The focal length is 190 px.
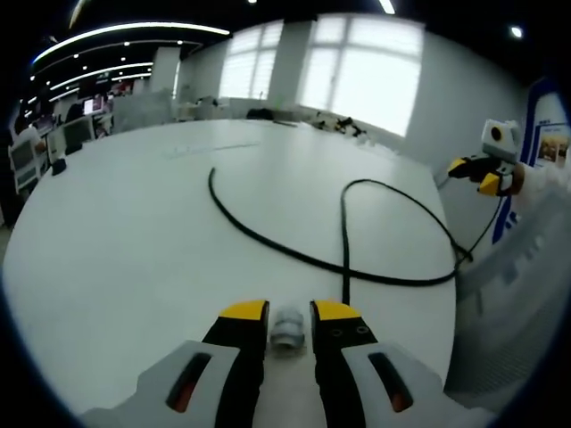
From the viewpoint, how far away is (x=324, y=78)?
2093 mm

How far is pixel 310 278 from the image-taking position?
165 mm

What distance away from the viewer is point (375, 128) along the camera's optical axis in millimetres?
2004

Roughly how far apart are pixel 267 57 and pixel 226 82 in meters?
1.19

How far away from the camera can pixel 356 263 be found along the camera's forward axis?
0.631 ft

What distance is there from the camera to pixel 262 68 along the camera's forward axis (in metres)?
2.55

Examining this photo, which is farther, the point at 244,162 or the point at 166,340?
the point at 244,162

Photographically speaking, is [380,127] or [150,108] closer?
[150,108]

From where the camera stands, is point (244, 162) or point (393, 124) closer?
point (244, 162)

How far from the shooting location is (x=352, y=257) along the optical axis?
7.88 inches

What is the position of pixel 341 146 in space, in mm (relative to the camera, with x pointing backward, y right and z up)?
(-850, 258, 334)

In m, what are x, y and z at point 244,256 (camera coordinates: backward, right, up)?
(-0.173, -0.042, -0.039)

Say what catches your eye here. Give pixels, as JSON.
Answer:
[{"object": "small pale cable gland", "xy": [287, 329]}]

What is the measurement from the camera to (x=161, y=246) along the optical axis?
6.10 inches

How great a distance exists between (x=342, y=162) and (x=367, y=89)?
82.10 inches

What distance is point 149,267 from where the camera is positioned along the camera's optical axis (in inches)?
5.14

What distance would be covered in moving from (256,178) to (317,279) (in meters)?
0.22

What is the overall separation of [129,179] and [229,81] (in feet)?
13.19
